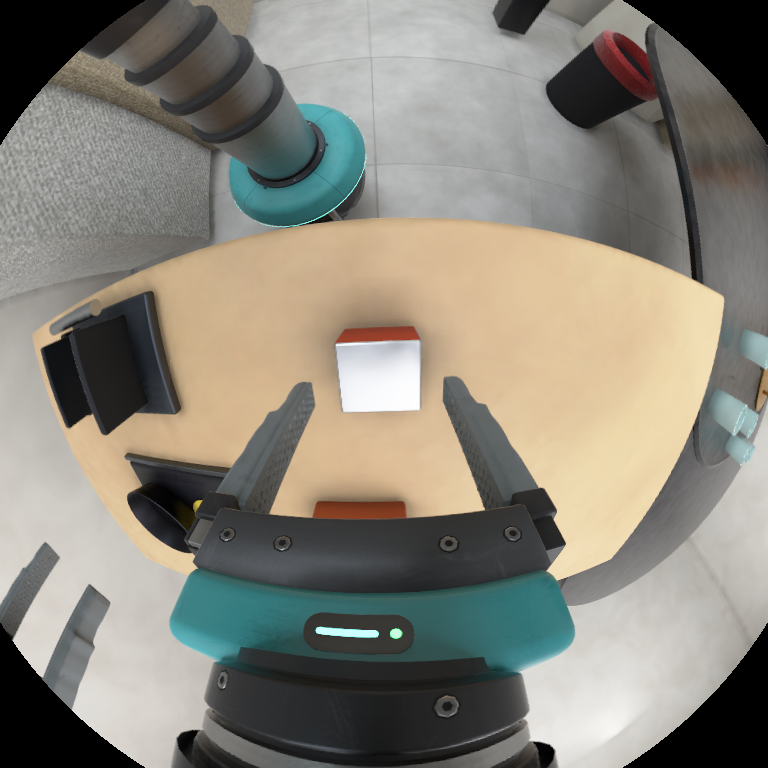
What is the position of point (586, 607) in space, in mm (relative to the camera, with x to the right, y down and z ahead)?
(1801, 1988, 1342)

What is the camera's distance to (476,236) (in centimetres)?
17.7

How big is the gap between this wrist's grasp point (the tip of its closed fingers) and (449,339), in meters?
0.080

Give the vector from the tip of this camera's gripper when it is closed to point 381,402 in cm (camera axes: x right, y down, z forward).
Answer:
(0.2, 0.8, 1.3)

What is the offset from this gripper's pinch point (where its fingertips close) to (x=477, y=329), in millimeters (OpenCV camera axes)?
(78, -48, 38)

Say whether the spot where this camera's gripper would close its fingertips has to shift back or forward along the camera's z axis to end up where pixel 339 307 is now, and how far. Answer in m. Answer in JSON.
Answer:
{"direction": "forward", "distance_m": 0.032}

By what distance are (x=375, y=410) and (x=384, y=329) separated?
0.059m

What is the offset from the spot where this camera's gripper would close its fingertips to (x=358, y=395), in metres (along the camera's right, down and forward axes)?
(-0.013, 0.003, 0.011)

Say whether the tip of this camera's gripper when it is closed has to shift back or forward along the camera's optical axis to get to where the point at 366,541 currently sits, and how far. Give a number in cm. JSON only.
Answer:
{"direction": "back", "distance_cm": 11.5}

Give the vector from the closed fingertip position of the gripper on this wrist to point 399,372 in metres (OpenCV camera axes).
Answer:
(0.014, -0.012, 0.004)

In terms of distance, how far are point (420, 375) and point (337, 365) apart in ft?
0.175

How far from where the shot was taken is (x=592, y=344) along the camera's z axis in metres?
0.207

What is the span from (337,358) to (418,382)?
0.054 meters

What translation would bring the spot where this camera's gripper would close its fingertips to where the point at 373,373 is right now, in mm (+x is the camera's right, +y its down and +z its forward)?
(-3, -11, 5)

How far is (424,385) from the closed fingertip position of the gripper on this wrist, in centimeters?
6.8

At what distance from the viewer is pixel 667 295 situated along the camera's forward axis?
17.9 cm

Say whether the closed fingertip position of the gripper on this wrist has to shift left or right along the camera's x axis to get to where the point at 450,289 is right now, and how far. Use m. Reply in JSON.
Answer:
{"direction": "right", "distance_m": 0.054}

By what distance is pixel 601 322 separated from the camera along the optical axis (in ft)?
0.651

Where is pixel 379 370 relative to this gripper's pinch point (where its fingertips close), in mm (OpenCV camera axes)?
(1, -13, 4)

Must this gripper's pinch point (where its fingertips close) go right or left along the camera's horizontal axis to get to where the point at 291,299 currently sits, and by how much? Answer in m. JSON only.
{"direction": "left", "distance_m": 0.068}
